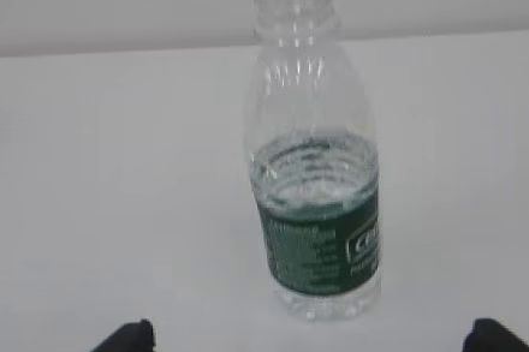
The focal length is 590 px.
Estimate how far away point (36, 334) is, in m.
0.32
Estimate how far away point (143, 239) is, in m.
0.37
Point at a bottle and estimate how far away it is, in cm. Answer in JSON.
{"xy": [310, 143], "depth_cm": 25.1}
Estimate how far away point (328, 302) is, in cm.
29.6
